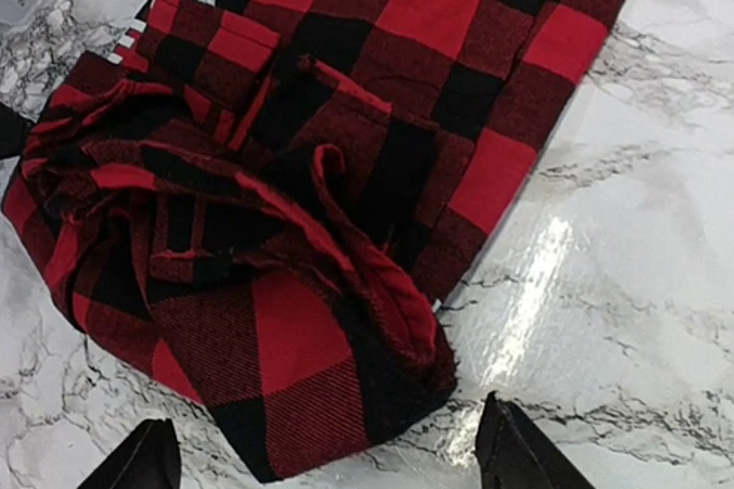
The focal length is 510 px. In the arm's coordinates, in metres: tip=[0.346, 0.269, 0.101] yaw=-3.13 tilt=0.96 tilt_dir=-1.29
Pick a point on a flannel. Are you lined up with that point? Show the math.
Flannel: at (250, 198)
Spot straight below the gripper: (371, 437)
Error right in the image ≈ -0.023 m
Error up in the image ≈ 0.065 m
Image right, in the arm's axes = (cos(yaw), sin(yaw)) = (cos(-3.13), sin(-3.13)) = (-1.000, -0.012)
Image up, in the arm's axes = (-sin(yaw), cos(yaw)) = (0.012, -1.000)
Move = error right · image right + error up · image up = -0.023 · (-1.000, -0.012) + 0.065 · (0.012, -1.000) = (0.024, -0.065) m
Goal = tip + move = (0.346, 0.269) + (0.024, -0.065) = (0.370, 0.204) m
Distance to move = √(0.024² + (-0.065)²) = 0.069 m
Lined up (within 0.02 m)? 0.069 ≥ 0.02, so no
